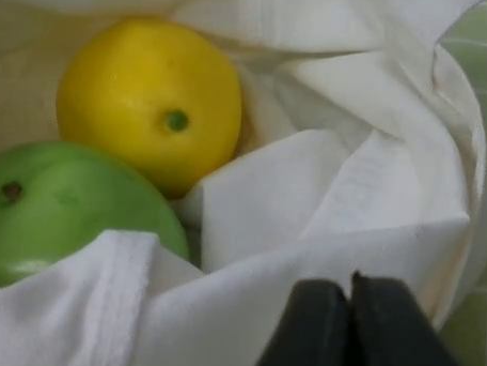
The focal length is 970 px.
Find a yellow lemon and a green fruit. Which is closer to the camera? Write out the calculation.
Yellow lemon: at (147, 95), depth ≈ 30.6 cm
Green fruit: at (52, 192), depth ≈ 27.0 cm
Compare the depths: 27.0 < 30.6
Closer: green fruit
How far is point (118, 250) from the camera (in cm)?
22.7
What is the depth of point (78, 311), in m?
0.216
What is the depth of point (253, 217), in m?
0.298
